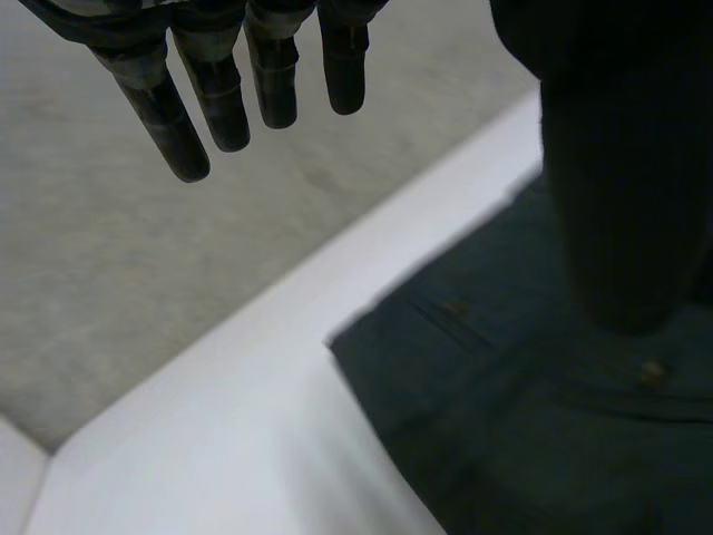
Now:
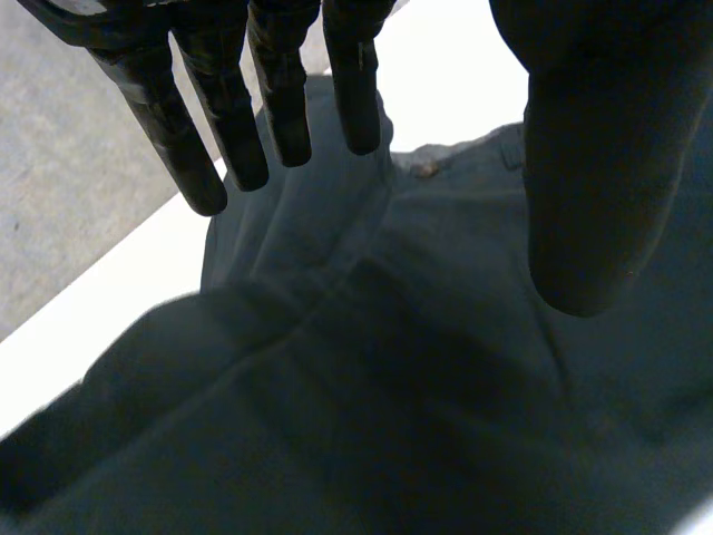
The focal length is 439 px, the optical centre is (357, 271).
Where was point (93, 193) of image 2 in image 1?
[263, 239]
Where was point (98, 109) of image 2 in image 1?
[278, 172]
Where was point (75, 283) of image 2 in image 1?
[238, 313]
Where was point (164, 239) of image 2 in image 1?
[320, 282]
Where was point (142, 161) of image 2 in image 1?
[303, 215]
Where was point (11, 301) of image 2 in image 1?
[190, 322]
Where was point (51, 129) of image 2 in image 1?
[242, 187]
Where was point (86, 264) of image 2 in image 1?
[248, 298]
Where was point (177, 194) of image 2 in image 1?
[327, 245]
